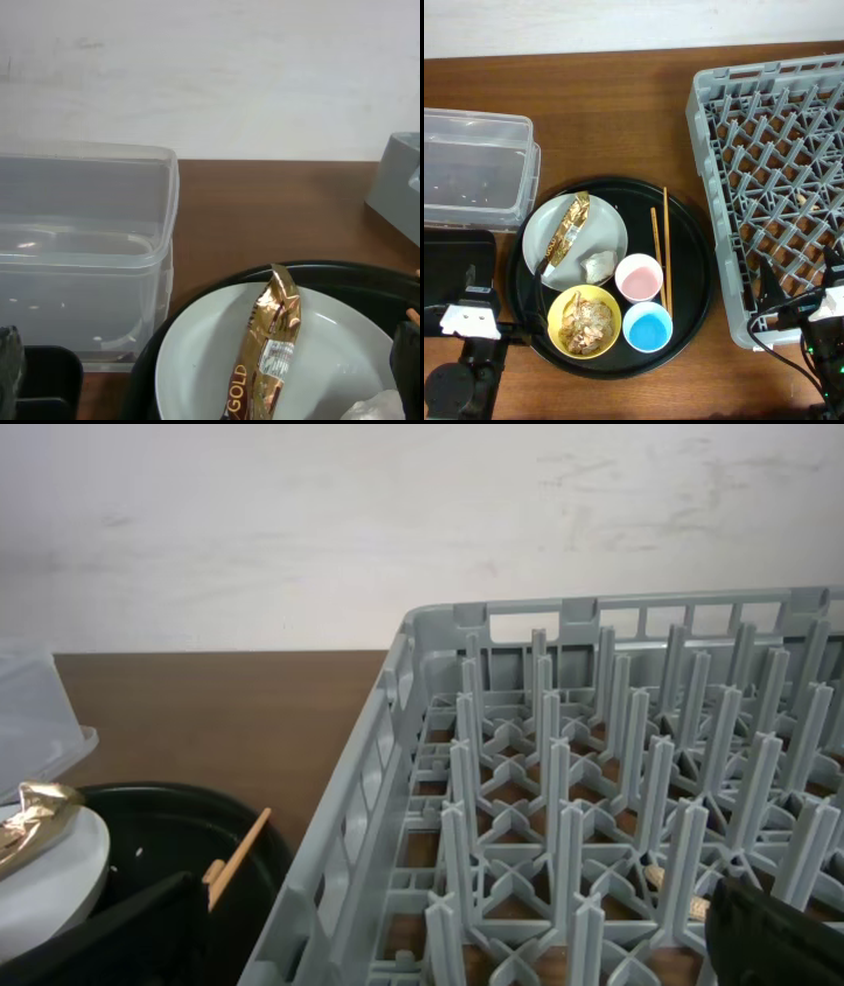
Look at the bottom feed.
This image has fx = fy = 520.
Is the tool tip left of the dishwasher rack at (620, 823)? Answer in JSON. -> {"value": true}
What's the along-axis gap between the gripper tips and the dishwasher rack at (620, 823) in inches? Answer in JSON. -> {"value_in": 8.1}
